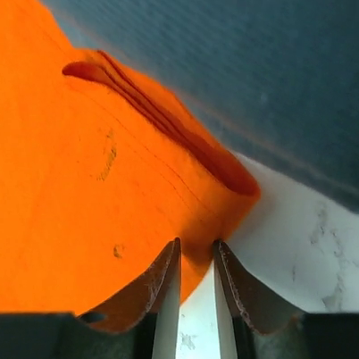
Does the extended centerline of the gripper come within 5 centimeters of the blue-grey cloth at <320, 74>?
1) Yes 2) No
2
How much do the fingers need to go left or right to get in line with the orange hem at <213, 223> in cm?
right 0.7 centimeters
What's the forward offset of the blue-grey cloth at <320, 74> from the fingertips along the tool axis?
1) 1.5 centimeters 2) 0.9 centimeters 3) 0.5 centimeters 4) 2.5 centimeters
4
